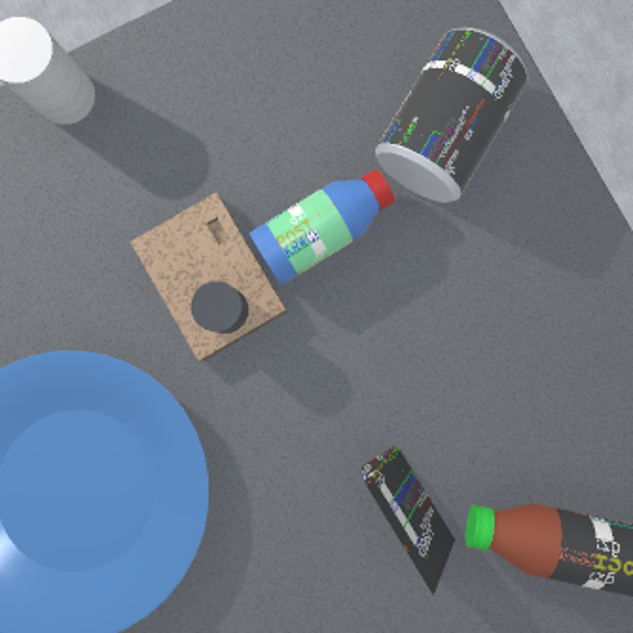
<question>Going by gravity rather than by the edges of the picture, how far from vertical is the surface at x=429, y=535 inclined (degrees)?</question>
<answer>About 25°</answer>
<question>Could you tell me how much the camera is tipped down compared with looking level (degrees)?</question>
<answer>About 85°</answer>
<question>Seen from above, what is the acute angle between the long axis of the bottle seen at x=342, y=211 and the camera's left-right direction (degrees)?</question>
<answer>About 32°</answer>
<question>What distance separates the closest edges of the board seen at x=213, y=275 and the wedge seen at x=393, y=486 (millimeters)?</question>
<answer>About 135 mm</answer>
